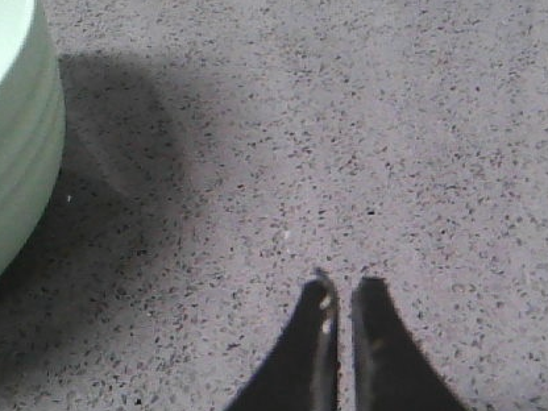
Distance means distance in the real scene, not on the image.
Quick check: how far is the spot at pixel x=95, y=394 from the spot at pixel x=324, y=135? 140 mm.
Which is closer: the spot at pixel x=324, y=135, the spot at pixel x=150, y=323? The spot at pixel x=150, y=323.
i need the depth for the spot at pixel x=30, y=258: 284 mm.
